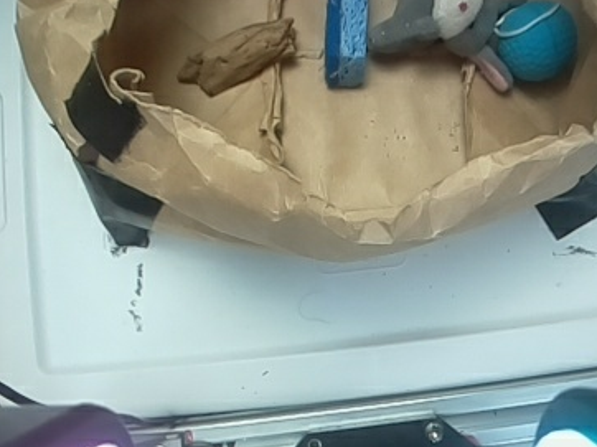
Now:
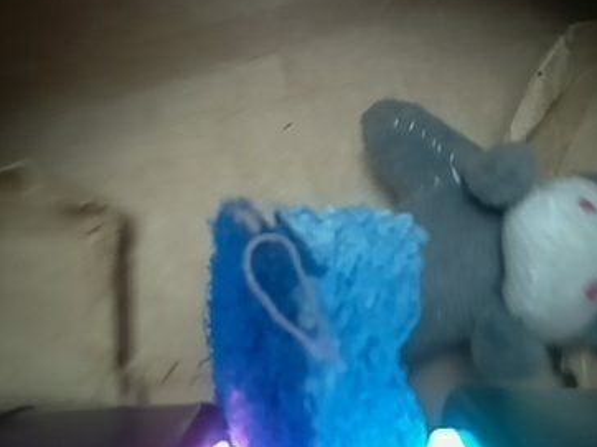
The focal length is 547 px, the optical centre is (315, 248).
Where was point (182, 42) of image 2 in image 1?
out of view
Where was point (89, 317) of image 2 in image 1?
[265, 22]
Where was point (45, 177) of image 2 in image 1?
out of view
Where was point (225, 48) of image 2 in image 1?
out of view
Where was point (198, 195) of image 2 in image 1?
out of view
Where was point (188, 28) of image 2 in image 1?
out of view
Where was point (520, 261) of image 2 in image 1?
out of view
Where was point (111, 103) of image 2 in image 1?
out of view
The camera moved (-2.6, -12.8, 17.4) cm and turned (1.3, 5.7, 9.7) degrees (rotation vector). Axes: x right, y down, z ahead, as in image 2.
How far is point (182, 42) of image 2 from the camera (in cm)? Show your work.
In image 1: out of view, so can't triangulate
Depth by eye ≈ 13.3 cm
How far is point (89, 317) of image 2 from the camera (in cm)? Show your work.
In image 1: (265, 22)
Lens distortion: small
With the camera's turn undone = (265, 22) rotated by (-1.3, -5.7, -9.7) degrees = (173, 49)
Disparity in y = 49 - 317 = -268 px
Pixels from centre = 49 - 248 = -199 px
Depth = (focal length · move down - pixels from centre · move ahead) / disparity = (547 · (-12.8) - (-199) · 17.4) / (-268) = (-7001.6 - (-3462.6)) / (-268) = -3539 / (-268) = 13.2 cm
